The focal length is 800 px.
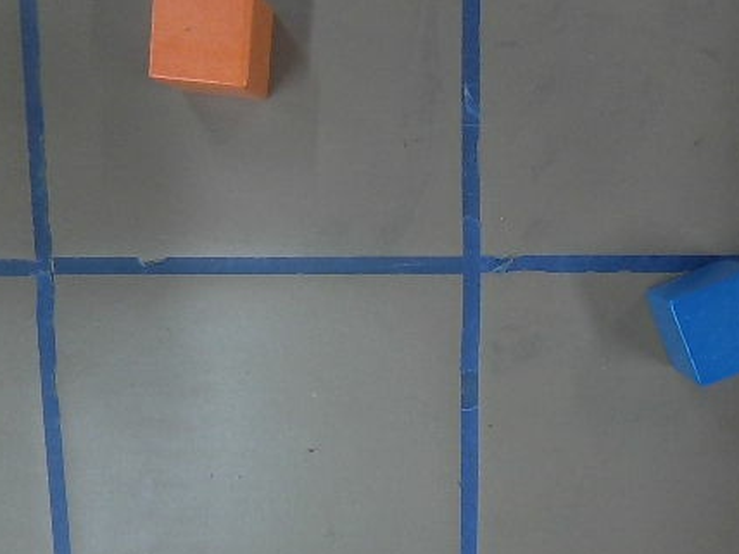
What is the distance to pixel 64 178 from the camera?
1.541ft

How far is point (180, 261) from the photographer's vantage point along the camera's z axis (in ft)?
1.535

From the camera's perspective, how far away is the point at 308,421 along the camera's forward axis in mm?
469

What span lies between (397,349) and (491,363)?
0.178 feet

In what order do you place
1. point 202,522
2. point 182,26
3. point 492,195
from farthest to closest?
point 202,522 > point 492,195 > point 182,26

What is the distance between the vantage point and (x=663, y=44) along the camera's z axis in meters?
0.434

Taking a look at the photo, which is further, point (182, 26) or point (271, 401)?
point (271, 401)

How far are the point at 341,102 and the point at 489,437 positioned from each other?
0.682 feet

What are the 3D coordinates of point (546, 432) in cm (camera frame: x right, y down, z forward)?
(10.3, 9.0, 45.7)

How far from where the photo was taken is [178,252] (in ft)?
1.534

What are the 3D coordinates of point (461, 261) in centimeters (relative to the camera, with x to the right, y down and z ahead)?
(5.2, -0.9, 45.4)

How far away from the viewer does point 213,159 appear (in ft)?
1.514

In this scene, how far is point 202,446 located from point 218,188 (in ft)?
0.494

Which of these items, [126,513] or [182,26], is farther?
[126,513]

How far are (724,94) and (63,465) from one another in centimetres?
43.4

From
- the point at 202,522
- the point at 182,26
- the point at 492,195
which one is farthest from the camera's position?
the point at 202,522

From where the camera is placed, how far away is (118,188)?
468mm

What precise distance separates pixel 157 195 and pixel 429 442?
20.9 cm

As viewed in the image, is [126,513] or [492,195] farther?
[126,513]

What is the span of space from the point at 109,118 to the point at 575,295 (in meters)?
0.280

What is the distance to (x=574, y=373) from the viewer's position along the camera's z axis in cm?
45.3

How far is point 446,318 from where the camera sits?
1.500 ft

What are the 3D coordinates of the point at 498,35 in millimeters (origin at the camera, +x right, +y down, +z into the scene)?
(70, -131, 442)
